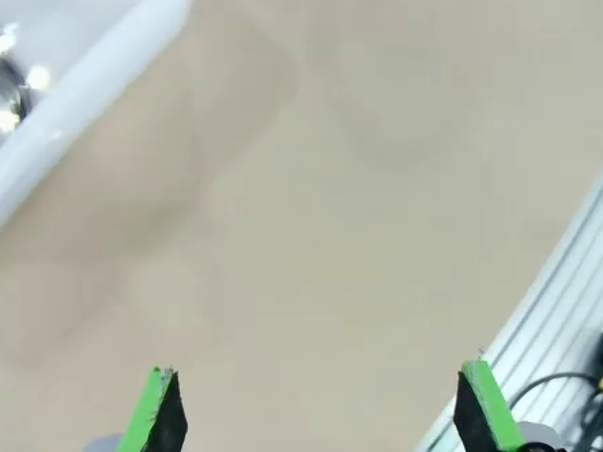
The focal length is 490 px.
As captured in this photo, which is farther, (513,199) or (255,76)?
(513,199)

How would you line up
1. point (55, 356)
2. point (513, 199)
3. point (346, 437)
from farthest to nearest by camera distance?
point (513, 199) > point (346, 437) > point (55, 356)

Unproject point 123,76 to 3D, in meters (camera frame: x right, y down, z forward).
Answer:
(-0.134, -0.112, 0.343)

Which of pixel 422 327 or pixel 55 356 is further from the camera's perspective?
pixel 422 327

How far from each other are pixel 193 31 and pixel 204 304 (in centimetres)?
22.2

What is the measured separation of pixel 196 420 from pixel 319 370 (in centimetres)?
10.6

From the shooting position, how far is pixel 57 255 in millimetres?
354

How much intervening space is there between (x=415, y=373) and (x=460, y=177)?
17.3cm

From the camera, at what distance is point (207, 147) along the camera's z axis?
0.379 metres

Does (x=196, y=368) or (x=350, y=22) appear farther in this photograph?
(x=350, y=22)

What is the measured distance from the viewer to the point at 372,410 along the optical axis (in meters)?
0.387

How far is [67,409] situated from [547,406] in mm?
579

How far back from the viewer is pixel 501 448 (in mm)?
95

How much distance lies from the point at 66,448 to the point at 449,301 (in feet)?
1.136

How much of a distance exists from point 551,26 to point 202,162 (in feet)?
1.250

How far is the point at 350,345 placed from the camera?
38.8cm

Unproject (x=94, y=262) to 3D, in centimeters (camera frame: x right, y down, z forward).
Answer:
(-16.0, 2.7, 35.9)

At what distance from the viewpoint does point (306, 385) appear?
380mm

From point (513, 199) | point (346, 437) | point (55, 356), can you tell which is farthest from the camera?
point (513, 199)

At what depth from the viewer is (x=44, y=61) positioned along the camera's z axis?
1.148 feet

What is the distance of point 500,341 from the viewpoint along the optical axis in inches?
22.42

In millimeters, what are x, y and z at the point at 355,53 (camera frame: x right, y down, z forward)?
(46, -148, 404)

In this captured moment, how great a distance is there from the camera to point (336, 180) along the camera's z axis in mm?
394
